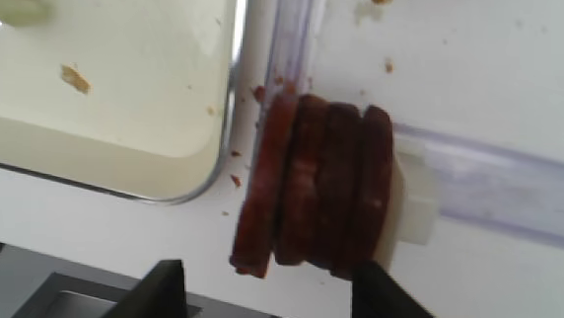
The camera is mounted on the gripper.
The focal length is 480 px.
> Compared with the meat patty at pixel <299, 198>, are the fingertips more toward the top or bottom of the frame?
The fingertips are nearer the bottom of the frame than the meat patty at pixel <299, 198>.
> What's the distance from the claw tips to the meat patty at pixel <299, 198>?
About 3.6 centimetres from the meat patty at pixel <299, 198>.
